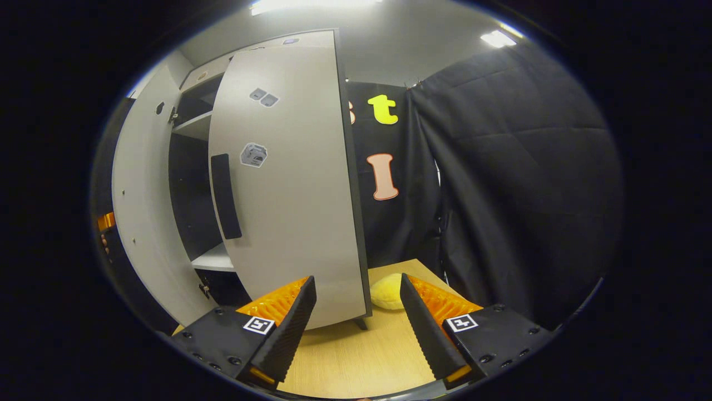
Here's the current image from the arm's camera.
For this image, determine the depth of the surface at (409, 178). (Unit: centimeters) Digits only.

112.2

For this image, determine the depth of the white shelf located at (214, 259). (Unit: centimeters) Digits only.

34.4

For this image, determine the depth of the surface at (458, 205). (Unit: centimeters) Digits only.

88.9

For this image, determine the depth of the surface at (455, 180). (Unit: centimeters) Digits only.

87.8

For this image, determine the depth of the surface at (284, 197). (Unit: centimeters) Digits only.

26.1

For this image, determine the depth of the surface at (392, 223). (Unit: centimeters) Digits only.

108.5

